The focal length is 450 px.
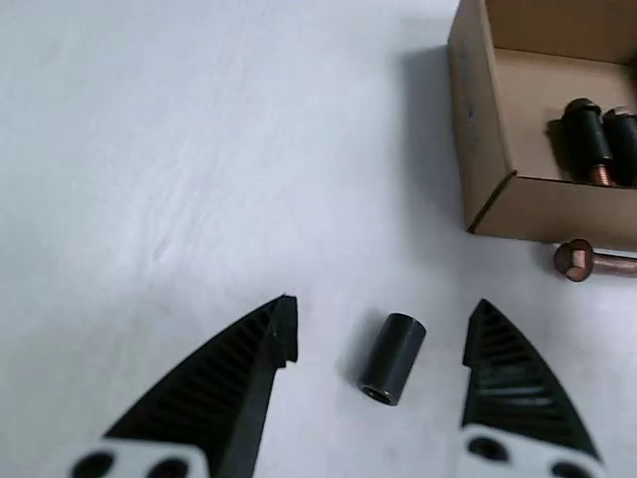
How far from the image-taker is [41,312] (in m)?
0.184

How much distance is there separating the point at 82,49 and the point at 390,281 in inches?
8.07

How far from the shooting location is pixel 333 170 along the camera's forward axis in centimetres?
23.0

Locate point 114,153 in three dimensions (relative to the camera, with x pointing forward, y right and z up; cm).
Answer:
(22.0, -9.5, 3.9)

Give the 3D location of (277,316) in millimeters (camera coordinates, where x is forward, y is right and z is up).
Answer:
(118, -9, -21)

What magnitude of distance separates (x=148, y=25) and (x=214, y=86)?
0.057 meters

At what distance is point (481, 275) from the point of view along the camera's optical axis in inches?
8.41

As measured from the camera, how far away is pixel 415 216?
22.4 cm

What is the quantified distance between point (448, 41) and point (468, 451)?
267 millimetres

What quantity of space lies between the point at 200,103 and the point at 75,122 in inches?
2.43

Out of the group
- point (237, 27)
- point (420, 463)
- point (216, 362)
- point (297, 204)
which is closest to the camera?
point (216, 362)

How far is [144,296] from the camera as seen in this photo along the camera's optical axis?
0.191 m

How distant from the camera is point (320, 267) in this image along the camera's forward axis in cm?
20.6

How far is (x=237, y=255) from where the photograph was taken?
20.4cm

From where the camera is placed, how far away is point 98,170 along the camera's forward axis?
215 mm

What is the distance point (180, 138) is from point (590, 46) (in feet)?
0.802

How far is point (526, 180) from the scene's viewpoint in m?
0.186

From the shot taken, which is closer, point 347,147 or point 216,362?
point 216,362

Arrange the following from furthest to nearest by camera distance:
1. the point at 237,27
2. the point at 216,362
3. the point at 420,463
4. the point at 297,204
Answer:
the point at 237,27 → the point at 297,204 → the point at 420,463 → the point at 216,362

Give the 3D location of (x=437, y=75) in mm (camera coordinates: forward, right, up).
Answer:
(268, 75, 94)

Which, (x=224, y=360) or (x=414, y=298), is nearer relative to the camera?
(x=224, y=360)

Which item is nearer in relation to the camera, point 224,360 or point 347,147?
point 224,360

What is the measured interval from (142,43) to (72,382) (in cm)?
18.1
